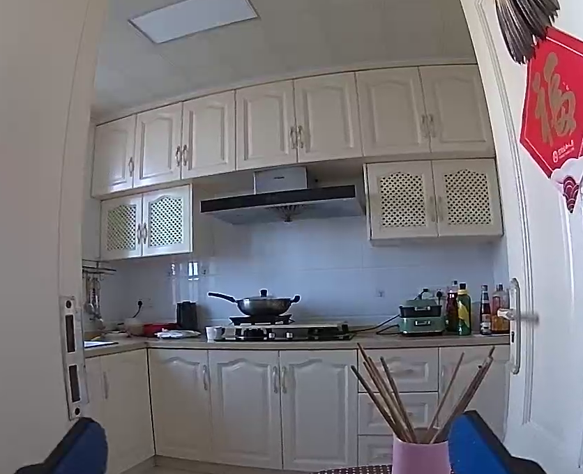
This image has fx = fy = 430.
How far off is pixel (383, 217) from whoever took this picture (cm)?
229.6 centimetres
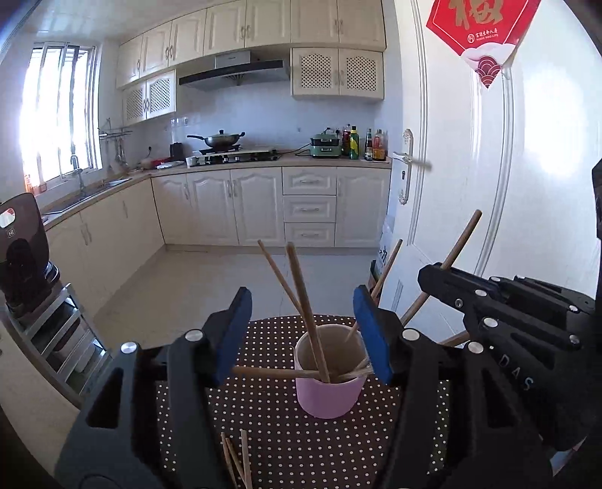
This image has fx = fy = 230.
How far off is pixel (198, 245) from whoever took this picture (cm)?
194.6 centimetres
